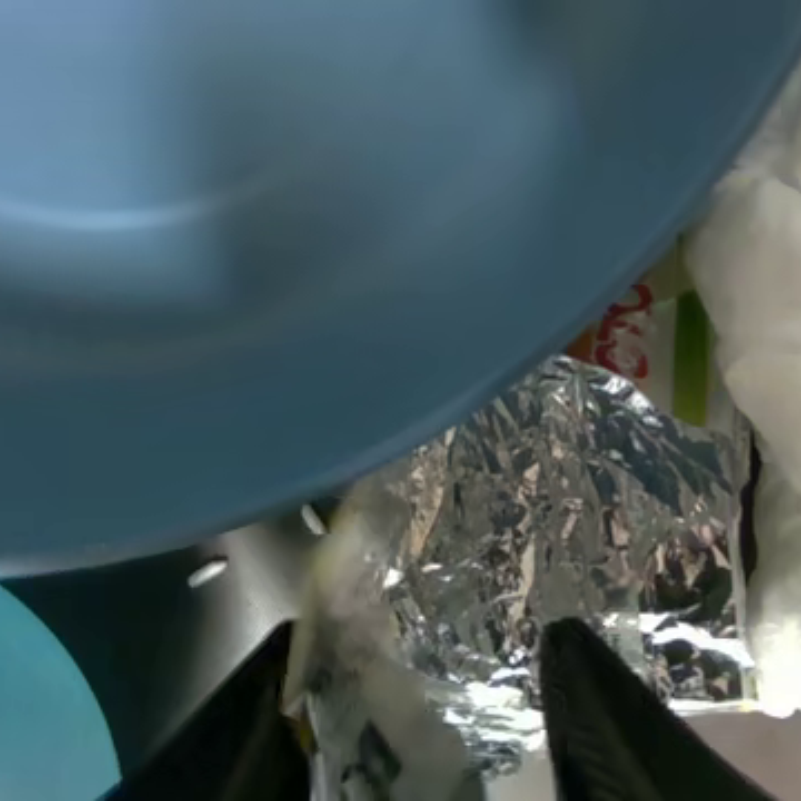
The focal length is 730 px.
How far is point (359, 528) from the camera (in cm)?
9.6
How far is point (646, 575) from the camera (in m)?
0.100
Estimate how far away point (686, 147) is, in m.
0.077
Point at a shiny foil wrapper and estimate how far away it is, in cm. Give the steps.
Position in the image: (555, 515)
Edge pixels: (389, 604), (740, 505)
Apparent size = √((740 − 389)² + (604 − 505)²) = 365 px
Physical size ≈ 5.0 cm
Depth = focal length × physical size ÷ apparent size = 730 × 5.0 ÷ 365 = 10.0 cm
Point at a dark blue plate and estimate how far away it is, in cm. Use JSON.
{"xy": [150, 245], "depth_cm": 11.7}
